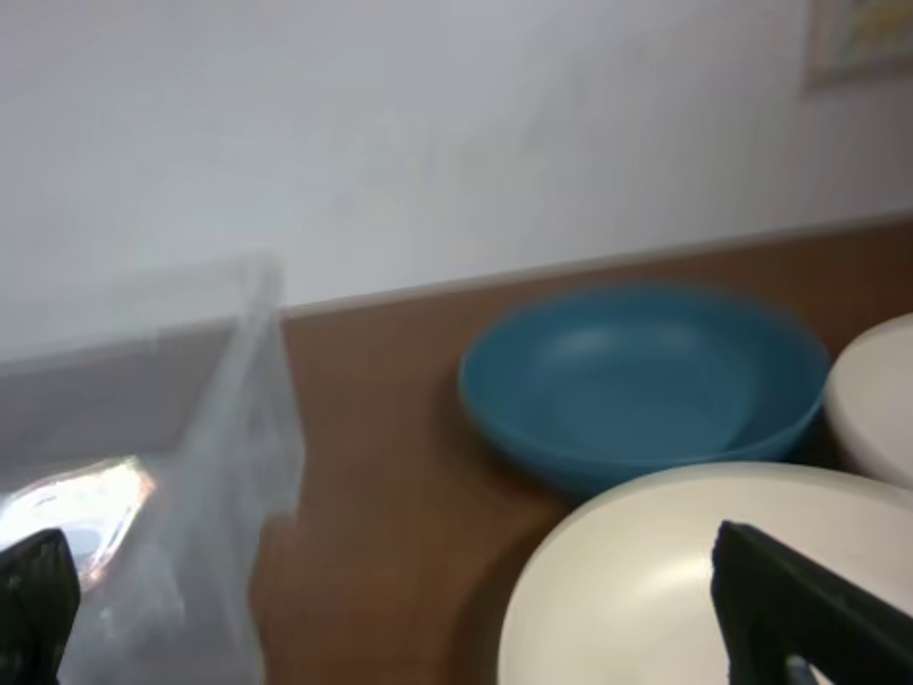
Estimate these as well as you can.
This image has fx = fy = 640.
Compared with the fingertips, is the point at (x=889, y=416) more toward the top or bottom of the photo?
top
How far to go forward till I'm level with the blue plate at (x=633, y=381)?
12 inches
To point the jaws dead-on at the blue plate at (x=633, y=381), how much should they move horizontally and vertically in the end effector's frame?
right by 7 inches / down by 6 inches
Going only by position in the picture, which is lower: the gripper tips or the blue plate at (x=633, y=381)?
the gripper tips
